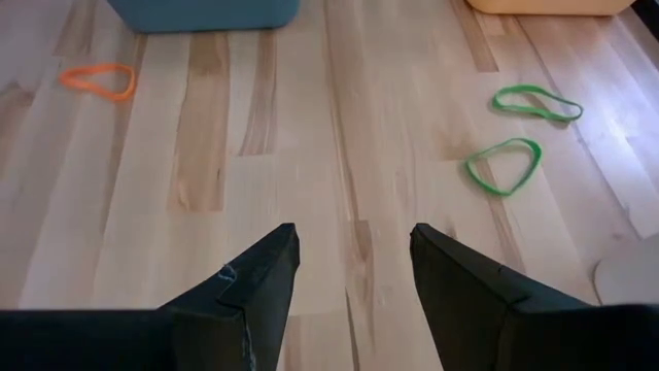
Considering only the image's vertical axis, the way the tan strip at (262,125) lies from the teal basket at (211,17) is down.
Compared with the jaws, the teal basket at (211,17) is further to the left in the image.
Decreasing the gripper's distance from the tan strip requires a lateral move to the left.
